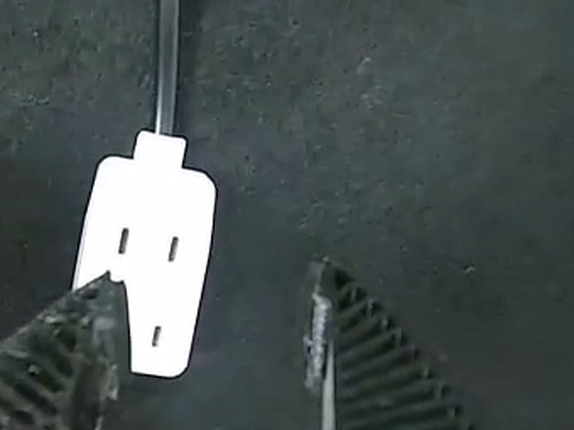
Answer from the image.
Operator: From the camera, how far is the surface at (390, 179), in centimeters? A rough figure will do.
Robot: 20 centimeters
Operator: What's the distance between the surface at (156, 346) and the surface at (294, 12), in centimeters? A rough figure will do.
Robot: 9 centimeters
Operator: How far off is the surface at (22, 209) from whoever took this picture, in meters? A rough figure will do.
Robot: 0.19 meters
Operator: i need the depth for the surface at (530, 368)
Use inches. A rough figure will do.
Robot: 9 inches
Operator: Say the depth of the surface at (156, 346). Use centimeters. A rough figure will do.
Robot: 19 centimeters
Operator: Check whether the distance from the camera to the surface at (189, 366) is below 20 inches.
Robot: yes
